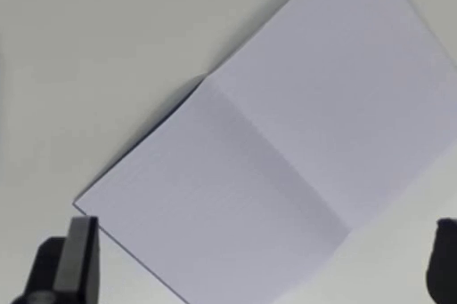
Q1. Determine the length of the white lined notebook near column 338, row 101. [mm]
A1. Best guess, 345 mm.

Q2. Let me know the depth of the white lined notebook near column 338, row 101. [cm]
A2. Close to 57.0 cm.

